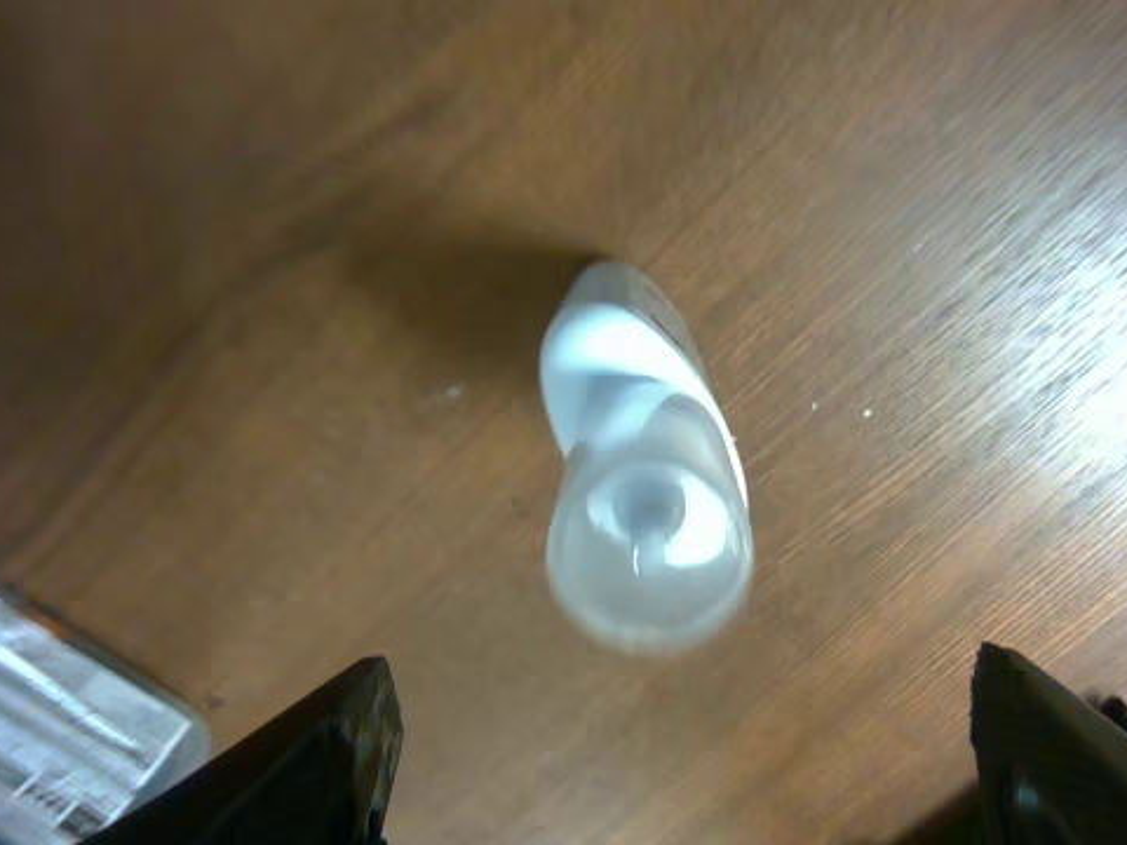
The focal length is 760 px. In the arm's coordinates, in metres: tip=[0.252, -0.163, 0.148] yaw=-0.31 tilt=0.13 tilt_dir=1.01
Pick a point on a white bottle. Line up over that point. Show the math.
White bottle: pixel (649, 536)
Going straight down, the gripper lands at: (647, 540)
Offset right in the picture ~ 0.000 m
Offset up in the picture ~ 0.000 m
Picture right, in the arm's axes = (cos(yaw), sin(yaw)) = (cos(-0.31), sin(-0.31)) = (0.952, -0.305)
Picture up, in the arm's axes = (-sin(yaw), cos(yaw)) = (0.305, 0.952)
Move = offset right * picture right + offset up * picture up = 0.000 * (0.952, -0.305) + 0.000 * (0.305, 0.952) = (0.000, 0.000) m
Target = tip + move = (0.252, -0.163) + (0.000, 0.000) = (0.252, -0.163) m
Length of the move = sqrt(0.000**2 + 0.000**2) = 0.000 m
Lined up before the move (within 0.02 m)? 0.000 < 0.02, so yes
